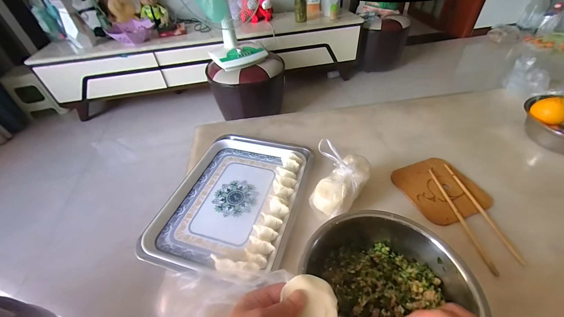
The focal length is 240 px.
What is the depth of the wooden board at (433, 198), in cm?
54.9
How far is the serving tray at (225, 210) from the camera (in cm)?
56.4
